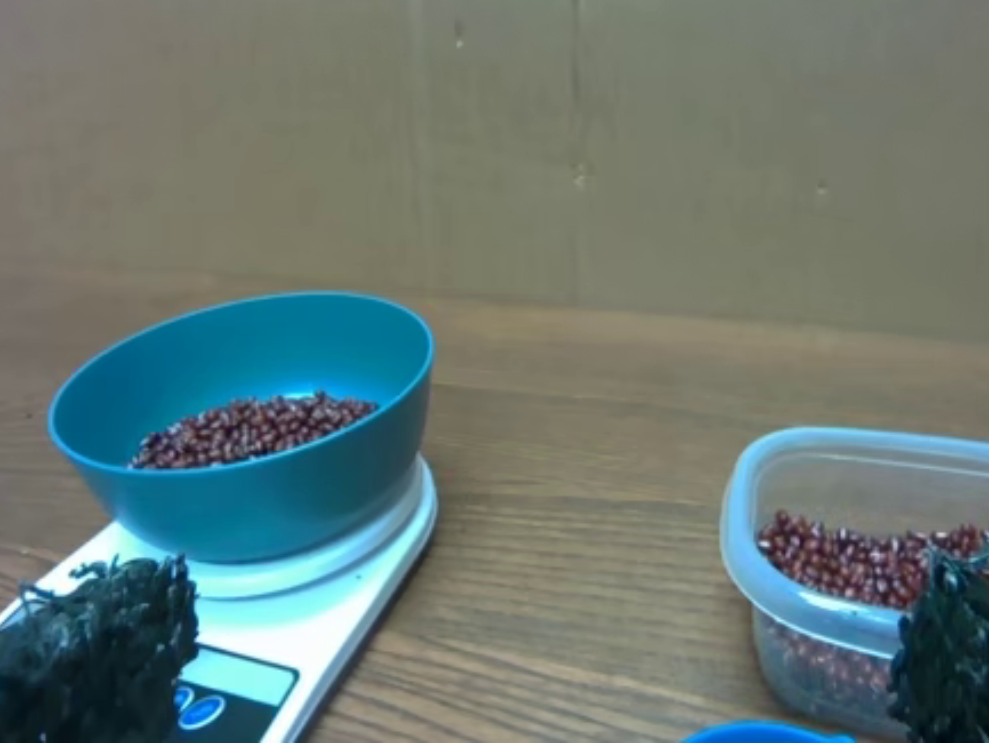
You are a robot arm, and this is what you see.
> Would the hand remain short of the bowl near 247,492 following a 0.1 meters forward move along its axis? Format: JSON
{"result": true}
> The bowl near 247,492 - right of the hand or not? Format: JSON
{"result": false}
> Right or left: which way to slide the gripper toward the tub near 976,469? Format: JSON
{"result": "right"}
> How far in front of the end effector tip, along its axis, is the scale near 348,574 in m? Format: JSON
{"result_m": 0.180}
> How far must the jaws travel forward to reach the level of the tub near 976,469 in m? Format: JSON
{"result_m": 0.192}
